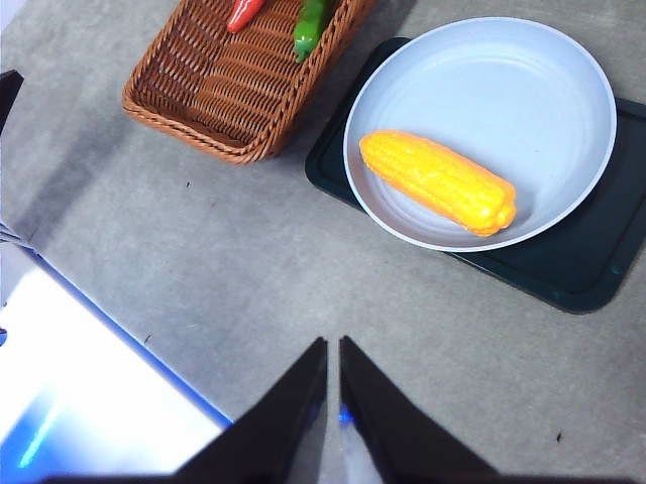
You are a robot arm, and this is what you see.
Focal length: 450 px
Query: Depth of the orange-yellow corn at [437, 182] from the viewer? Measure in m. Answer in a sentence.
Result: The z-distance from the camera to the orange-yellow corn at [437, 182] is 0.322 metres.
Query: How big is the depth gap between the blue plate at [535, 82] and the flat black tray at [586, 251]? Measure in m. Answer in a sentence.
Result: Relative to the camera, the blue plate at [535, 82] is deeper than the flat black tray at [586, 251] by 0.050 metres.
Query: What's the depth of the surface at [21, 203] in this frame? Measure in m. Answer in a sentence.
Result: The surface at [21, 203] has a depth from the camera of 0.550 metres.
